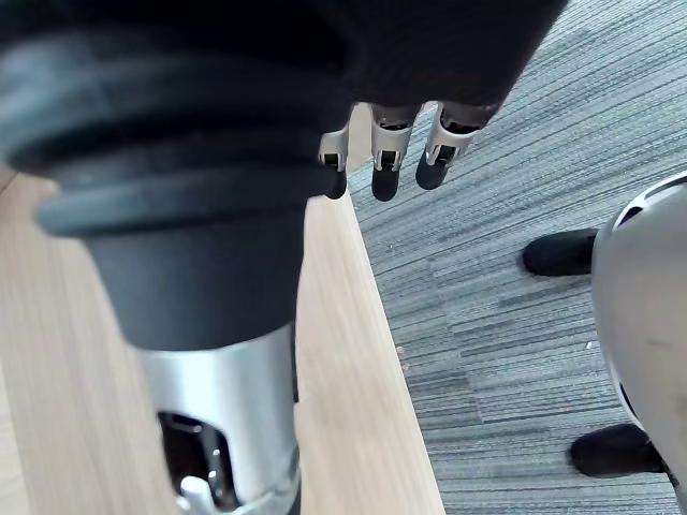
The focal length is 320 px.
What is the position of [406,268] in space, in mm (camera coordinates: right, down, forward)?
(143, -3, 634)

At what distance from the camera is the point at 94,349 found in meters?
0.338

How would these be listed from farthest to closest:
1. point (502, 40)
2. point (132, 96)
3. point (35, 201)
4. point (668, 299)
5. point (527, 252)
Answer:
1. point (527, 252)
2. point (35, 201)
3. point (668, 299)
4. point (502, 40)
5. point (132, 96)

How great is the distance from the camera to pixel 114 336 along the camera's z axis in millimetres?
322

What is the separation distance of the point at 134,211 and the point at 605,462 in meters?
0.665

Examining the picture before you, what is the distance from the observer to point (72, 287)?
354mm

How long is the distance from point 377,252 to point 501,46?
1.976 ft

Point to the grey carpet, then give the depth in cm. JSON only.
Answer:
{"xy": [515, 162], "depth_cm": 53.8}

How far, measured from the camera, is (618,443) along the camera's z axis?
455mm

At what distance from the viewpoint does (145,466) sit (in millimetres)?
304

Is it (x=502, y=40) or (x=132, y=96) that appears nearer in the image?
(x=132, y=96)

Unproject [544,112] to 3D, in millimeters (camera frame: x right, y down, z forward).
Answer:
(341, -256, 515)

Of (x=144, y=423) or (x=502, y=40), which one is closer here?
(x=502, y=40)

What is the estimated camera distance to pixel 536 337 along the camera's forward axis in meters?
0.526

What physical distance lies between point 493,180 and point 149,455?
61.2cm

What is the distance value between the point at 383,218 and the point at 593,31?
1.422 ft

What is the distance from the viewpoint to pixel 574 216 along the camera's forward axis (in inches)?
19.59

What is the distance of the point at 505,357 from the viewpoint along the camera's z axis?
1.800ft
